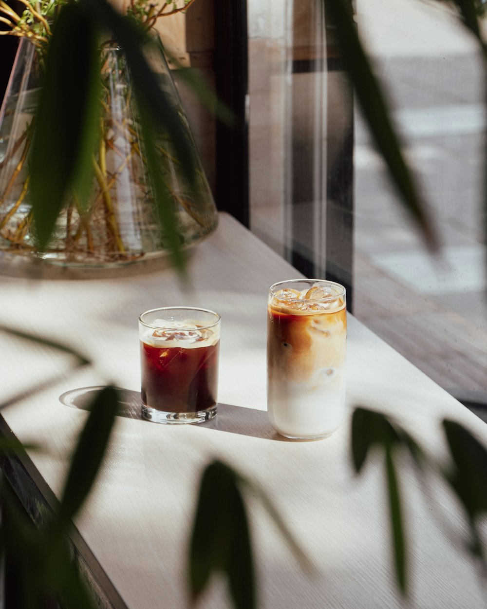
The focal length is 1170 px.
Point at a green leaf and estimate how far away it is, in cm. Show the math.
Position in the image: (159, 185)
Edge pixels: (136, 87), (179, 270)
Size in the image = √((179 - 136)² + (270 - 87)²) = 188 px
Real size ≈ 9.0 cm
Distance from the camera = focal length × real size / size in the image = 1170 × 9.0 / 188 = 56.0 cm
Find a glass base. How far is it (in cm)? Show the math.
Position in the image: (177, 416)
Edge pixels: (141, 415), (214, 416)
Size in the image = √((214 - 141)² + (416 - 415)²) = 73 px
Real size ≈ 6.4 cm
Distance from the camera = focal length × real size / size in the image = 1170 × 6.4 / 73 = 102.6 cm
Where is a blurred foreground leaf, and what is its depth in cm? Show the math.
Position in the image: (88, 453)
Edge pixels: (61, 530), (111, 387)
Size in the image = √((111 - 61)² + (530 - 387)²) = 151 px
Real size ≈ 8.9 cm
Distance from the camera = focal length × real size / size in the image = 1170 × 8.9 / 151 = 69.0 cm
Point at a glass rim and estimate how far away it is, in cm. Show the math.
Position in the image: (179, 309)
Edge pixels: (139, 318), (221, 318)
Size in the image = 221 - 139 = 82 px
Real size ≈ 7.4 cm
Distance from the camera = focal length × real size / size in the image = 1170 × 7.4 / 82 = 105.6 cm
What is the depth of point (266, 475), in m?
0.961
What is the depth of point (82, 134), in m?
0.549
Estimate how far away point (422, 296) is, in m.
1.348
